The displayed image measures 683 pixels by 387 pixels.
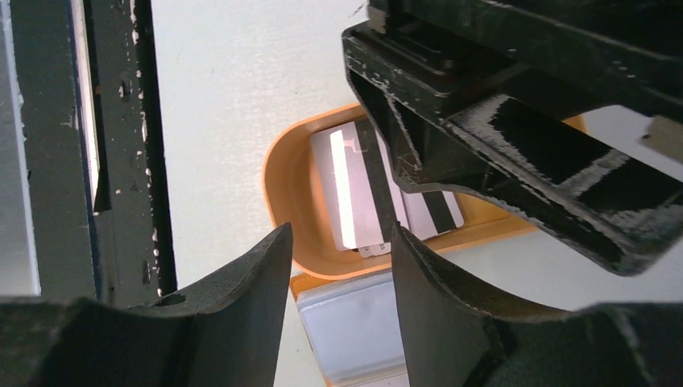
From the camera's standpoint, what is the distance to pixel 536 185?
0.07 meters

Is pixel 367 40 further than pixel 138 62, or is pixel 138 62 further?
pixel 138 62

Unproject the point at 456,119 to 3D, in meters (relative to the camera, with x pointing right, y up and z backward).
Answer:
(0.029, 0.019, -0.089)

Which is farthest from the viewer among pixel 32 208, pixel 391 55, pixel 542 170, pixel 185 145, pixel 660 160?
pixel 32 208

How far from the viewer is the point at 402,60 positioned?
9.8 centimetres

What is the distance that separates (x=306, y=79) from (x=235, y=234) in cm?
13.2

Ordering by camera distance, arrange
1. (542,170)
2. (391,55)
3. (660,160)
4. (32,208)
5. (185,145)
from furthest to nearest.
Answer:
(32,208) → (185,145) → (660,160) → (391,55) → (542,170)

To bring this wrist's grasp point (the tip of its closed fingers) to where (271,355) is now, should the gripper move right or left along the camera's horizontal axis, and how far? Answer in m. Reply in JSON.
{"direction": "left", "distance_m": 0.021}

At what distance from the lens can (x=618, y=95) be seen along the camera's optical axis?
0.208 ft

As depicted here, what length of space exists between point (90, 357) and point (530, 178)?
3.18 inches

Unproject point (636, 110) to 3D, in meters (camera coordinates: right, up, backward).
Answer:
(0.053, 0.015, -0.062)

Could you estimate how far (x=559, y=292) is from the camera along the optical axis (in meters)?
0.23

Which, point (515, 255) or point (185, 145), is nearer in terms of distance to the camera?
point (515, 255)

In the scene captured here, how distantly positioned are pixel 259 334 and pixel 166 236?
0.762ft

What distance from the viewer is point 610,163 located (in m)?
0.07

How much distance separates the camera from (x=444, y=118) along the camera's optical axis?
0.295 feet

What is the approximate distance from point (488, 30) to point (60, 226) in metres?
0.36

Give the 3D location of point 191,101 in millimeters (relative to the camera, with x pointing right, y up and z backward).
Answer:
(-123, 74, -277)

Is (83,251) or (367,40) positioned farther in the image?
(83,251)

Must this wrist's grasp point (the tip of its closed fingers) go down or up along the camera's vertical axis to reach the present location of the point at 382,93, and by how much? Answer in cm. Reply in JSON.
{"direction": "up", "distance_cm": 5.5}

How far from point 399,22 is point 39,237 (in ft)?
1.18

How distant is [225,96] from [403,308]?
0.729 ft

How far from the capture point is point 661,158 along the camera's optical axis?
0.22m

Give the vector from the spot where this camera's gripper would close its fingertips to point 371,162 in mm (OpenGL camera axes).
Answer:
(20, 38, -90)

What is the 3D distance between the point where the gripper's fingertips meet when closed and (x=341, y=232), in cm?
9.9

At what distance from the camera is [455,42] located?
0.327 feet

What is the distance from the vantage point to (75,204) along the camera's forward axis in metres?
0.29
